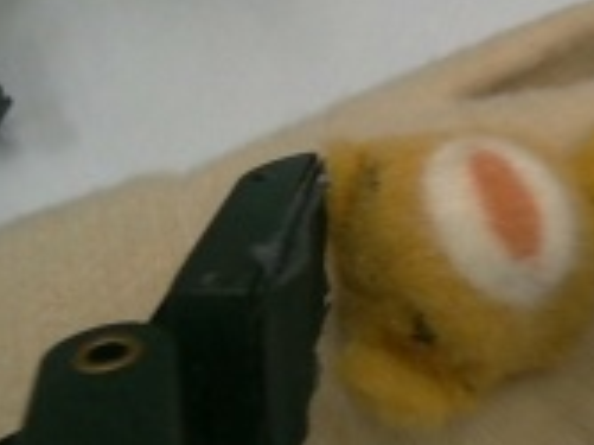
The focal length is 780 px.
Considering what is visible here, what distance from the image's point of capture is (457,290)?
99mm

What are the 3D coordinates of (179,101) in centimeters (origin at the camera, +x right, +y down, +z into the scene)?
(-3.0, -3.2, 21.3)

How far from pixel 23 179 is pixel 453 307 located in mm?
141

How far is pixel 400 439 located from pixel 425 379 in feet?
0.034

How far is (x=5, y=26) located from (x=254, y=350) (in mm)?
200

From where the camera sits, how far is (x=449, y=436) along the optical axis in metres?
0.108

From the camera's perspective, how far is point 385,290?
0.105 meters

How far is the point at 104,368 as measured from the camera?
7.0 centimetres

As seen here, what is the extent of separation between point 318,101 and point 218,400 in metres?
0.139

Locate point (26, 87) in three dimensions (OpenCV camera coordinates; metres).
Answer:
(-0.073, -0.038, 0.225)

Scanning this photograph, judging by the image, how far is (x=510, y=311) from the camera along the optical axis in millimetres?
100

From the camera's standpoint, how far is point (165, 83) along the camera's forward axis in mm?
217

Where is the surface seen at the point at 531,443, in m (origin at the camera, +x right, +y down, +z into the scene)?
(0.033, 0.031, 0.106)

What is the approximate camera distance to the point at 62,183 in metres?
0.204

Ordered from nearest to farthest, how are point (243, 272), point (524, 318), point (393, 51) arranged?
point (243, 272), point (524, 318), point (393, 51)

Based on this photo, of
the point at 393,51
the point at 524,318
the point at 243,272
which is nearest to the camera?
the point at 243,272

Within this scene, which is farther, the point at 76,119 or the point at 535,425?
the point at 76,119

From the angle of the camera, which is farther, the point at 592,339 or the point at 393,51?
the point at 393,51

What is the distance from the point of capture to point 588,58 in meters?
0.179

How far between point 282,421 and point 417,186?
1.67 inches

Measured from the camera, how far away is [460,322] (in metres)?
0.098
